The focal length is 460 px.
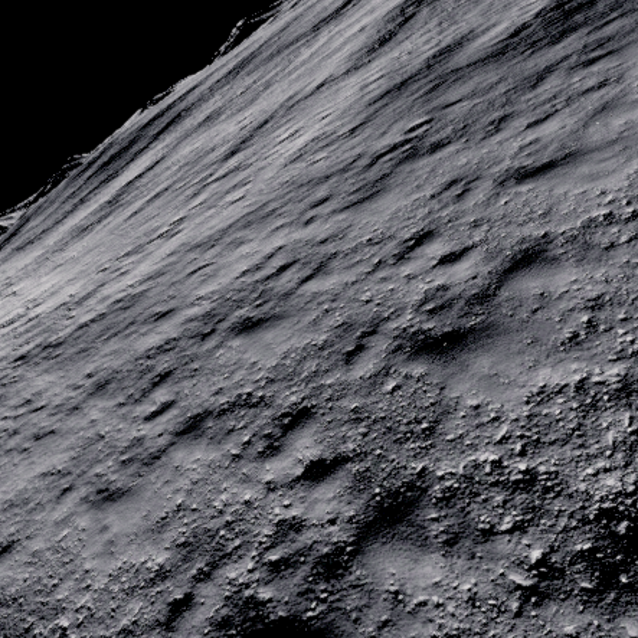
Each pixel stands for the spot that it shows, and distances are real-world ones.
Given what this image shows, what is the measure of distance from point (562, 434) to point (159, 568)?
5065mm

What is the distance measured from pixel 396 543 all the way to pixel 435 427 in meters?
1.44

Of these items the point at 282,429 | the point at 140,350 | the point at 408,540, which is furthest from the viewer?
the point at 140,350

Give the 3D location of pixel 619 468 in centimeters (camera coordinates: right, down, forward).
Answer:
(267, 135, 418)

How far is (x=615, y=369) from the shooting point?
493cm

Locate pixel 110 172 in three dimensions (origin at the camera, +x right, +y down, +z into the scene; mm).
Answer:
(-28870, -19975, 63552)

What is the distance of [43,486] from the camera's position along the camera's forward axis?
835cm

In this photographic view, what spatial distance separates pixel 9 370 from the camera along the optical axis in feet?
49.0

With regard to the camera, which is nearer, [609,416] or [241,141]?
[609,416]

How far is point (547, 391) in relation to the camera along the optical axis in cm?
511

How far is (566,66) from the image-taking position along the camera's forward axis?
11015mm

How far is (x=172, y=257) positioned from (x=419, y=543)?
45.2 ft

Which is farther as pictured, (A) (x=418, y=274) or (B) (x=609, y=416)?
(A) (x=418, y=274)

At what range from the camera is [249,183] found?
18009 millimetres

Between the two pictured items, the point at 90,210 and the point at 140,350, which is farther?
the point at 90,210

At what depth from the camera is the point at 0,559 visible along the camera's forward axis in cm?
725

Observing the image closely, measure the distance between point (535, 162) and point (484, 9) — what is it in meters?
13.5

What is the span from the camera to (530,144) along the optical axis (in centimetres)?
923

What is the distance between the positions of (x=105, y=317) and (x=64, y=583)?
31.3ft

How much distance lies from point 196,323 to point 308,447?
5.57m

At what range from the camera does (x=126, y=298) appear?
14.8m

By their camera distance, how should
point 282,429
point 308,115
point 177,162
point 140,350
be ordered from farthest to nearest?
point 177,162
point 308,115
point 140,350
point 282,429

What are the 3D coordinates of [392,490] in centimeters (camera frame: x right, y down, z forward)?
(81, 192, 504)
